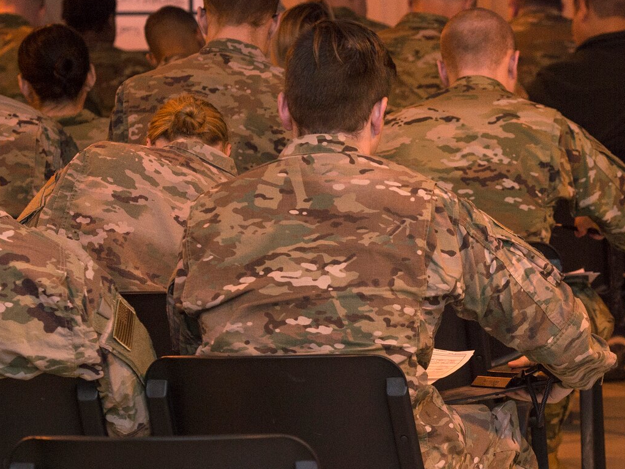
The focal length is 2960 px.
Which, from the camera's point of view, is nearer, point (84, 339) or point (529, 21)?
point (84, 339)

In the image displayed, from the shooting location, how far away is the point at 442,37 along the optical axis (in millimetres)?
8156

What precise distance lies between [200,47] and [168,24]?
0.18 m

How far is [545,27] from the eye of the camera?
510 inches

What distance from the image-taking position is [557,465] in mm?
9002

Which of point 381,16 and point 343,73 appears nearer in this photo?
point 343,73

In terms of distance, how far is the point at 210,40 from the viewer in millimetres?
8994

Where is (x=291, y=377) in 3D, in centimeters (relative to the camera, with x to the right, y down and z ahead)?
(-3, 22, 449)

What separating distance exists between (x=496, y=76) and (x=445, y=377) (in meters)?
2.47

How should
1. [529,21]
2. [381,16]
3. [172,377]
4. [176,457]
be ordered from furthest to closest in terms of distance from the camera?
[381,16], [529,21], [172,377], [176,457]

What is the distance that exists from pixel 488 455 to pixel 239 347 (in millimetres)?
569

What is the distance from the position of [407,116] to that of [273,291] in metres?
3.21

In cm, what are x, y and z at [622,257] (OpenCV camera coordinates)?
(98, 7, 931)

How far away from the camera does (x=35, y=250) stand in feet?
15.4

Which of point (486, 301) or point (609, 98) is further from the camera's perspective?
point (609, 98)

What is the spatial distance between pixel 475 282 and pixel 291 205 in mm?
369

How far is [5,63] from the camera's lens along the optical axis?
11946mm

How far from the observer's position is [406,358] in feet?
15.8

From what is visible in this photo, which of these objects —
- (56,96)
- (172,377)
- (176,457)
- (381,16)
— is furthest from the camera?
(381,16)

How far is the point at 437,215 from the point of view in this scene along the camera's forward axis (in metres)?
4.90

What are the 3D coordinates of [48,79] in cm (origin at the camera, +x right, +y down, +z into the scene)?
(-81, -48, 911)

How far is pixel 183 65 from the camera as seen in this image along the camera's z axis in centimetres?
872

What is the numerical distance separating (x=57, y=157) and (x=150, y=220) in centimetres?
185
